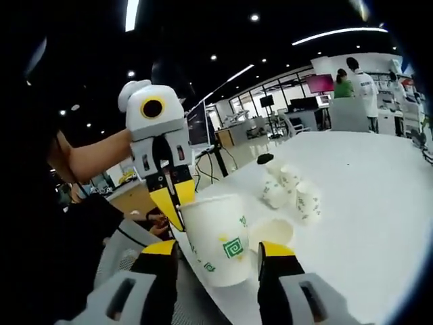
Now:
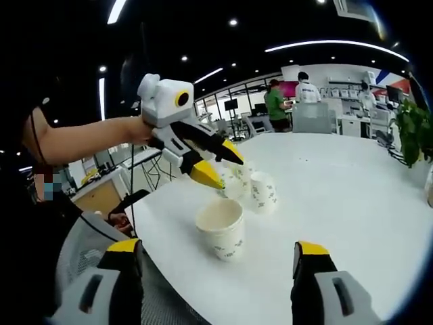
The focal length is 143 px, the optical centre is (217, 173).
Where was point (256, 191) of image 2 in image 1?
[302, 203]
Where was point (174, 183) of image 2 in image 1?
[214, 186]
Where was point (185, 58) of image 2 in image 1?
[214, 57]
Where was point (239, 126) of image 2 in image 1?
[277, 123]
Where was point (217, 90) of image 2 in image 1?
[251, 87]
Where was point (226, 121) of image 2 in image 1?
[264, 118]
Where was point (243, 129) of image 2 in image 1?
[281, 126]
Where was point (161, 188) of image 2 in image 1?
[201, 191]
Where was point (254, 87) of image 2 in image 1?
[287, 82]
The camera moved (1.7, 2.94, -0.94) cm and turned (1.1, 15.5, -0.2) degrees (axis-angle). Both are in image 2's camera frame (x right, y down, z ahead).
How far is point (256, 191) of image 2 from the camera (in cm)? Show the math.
In image 1: (302, 203)
Lens distortion: too large to triangulate
Estimated depth ≈ 30.2 cm
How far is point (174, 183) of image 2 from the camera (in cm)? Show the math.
In image 1: (214, 186)
Lens distortion: small
Without the rotation = (214, 186) rotated by (-1.1, -15.5, 0.2) degrees = (174, 189)
Shift in y = 189 - 183 = 6 px, too small to triangulate
Estimated depth ≈ 61.3 cm
